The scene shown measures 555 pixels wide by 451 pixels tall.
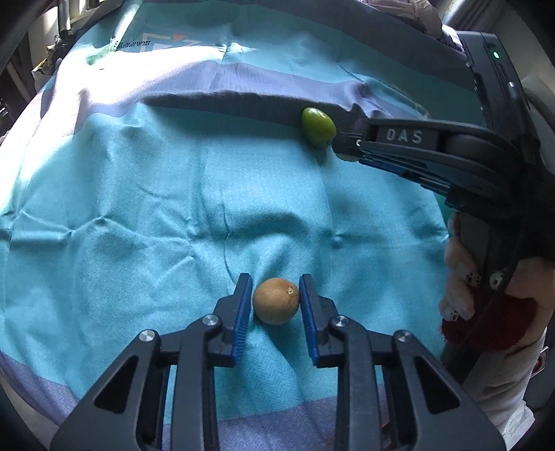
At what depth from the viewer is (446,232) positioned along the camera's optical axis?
0.16 metres

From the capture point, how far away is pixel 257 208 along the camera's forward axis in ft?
0.52

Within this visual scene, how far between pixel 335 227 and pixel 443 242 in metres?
0.11

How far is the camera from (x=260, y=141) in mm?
195

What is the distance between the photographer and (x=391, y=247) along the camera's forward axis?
0.585ft

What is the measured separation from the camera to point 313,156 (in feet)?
0.67

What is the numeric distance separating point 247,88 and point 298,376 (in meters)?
0.25

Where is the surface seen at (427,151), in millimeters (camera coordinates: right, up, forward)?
(60, 30, 66)

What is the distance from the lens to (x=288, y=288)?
0.11 metres

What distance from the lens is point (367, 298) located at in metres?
0.15

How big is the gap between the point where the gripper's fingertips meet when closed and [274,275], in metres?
0.01

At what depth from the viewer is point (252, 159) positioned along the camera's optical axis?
183 mm

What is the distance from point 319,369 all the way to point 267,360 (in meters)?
0.04

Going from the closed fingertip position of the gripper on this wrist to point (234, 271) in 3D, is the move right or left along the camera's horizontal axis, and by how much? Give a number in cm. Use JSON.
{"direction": "left", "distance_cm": 2.8}

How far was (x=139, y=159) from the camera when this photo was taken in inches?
5.41

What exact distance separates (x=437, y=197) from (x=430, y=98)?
477mm

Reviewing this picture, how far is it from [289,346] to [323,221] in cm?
10.1

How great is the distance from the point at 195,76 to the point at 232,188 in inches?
7.10

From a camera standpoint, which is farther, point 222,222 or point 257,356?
point 222,222

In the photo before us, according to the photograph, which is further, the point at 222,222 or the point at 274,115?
the point at 274,115

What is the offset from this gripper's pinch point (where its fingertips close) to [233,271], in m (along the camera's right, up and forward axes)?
(-0.029, 0.005, 0.006)

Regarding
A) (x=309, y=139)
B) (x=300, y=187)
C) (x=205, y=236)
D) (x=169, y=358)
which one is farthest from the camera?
(x=309, y=139)

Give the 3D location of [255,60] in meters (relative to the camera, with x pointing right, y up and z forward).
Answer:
(-0.036, 0.272, 0.268)

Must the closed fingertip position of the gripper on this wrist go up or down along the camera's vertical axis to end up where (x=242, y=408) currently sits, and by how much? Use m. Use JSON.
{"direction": "down", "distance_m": 0.067}

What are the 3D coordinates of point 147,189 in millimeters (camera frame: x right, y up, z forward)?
(-101, 29, 140)

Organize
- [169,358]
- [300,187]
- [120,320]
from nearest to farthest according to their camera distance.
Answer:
[169,358]
[120,320]
[300,187]
